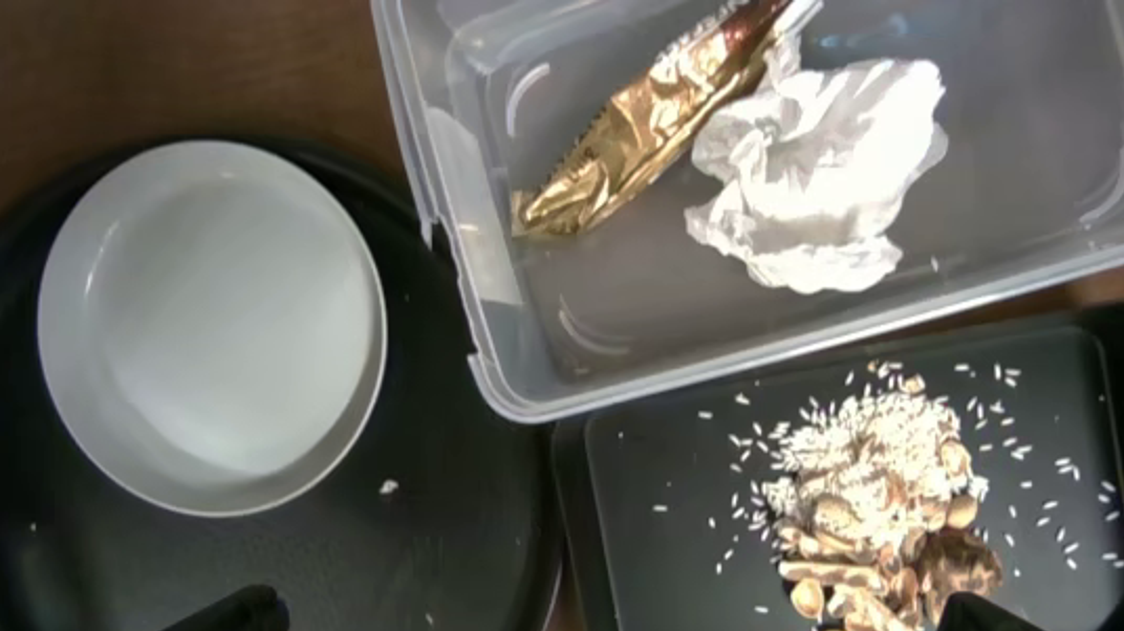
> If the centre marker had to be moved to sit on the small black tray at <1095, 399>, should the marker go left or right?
right
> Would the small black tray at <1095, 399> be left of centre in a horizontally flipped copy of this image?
yes
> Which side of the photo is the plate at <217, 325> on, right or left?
left
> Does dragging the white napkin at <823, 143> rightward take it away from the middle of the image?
yes
